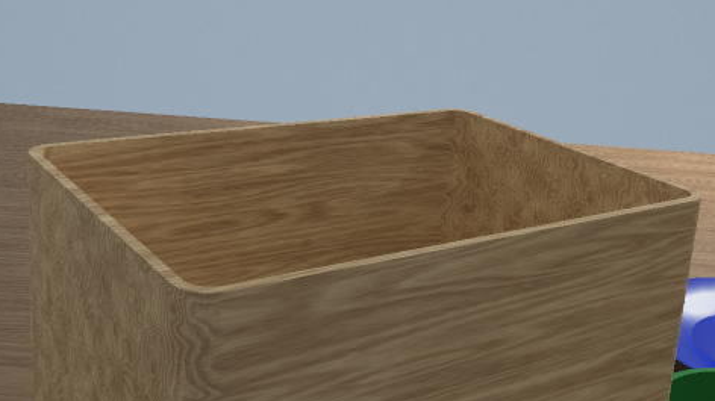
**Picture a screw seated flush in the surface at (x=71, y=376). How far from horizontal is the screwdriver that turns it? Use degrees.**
roughly 0°

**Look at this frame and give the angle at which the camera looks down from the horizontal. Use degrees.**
roughly 18°

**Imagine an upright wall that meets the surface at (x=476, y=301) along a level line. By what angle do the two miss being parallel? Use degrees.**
roughly 0°

